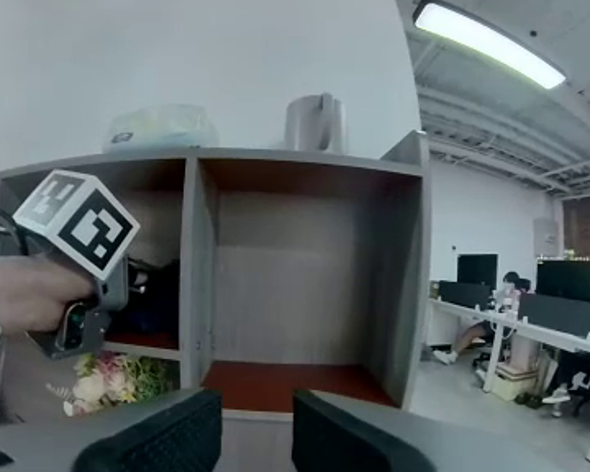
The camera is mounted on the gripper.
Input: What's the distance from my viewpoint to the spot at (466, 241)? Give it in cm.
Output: 327.3 cm.
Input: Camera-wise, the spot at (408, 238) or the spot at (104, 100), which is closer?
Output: The spot at (408, 238).
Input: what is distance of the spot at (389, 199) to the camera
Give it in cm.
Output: 34.2 cm.
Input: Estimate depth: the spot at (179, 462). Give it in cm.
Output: 6.1 cm.
